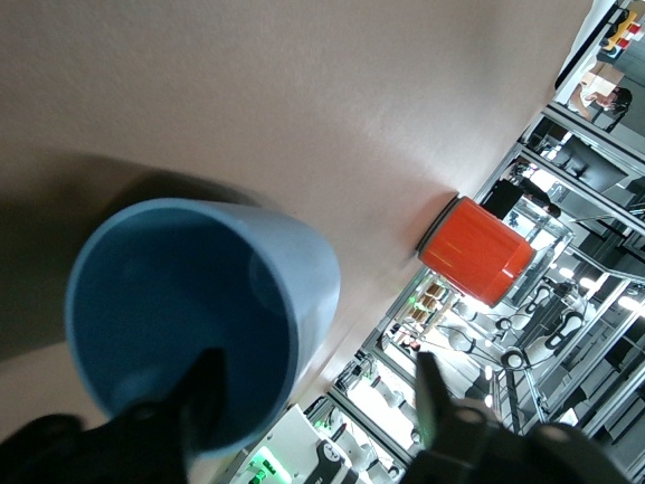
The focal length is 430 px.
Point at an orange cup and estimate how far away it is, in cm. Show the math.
Location: (476, 250)
Edges: (451, 283), (498, 219)
Size in the image = sqrt((498 - 451)^2 + (283 - 219)^2) = 79 px
Real size ≈ 17.3 cm
Distance from the camera = focal length * real size / size in the image = 430 * 17.3 / 79 = 94.2 cm
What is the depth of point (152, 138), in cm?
13.1
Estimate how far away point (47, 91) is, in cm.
9.7
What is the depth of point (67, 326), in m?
0.130
